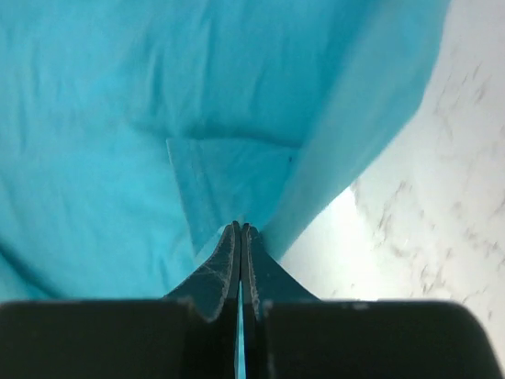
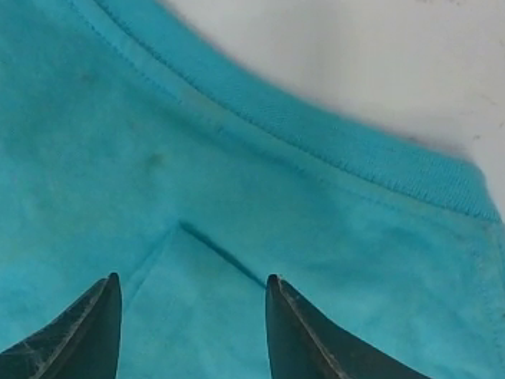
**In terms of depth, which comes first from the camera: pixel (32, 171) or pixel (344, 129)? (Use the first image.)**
Pixel (344, 129), it seems.

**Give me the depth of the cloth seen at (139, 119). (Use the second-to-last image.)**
Maybe 268 millimeters.

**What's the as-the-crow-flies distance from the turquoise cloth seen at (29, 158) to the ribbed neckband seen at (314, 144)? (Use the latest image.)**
Roughly 88 millimeters.

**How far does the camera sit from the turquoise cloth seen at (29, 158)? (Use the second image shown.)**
Maybe 162 millimeters.

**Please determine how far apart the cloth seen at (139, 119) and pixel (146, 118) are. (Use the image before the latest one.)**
About 6 millimeters.

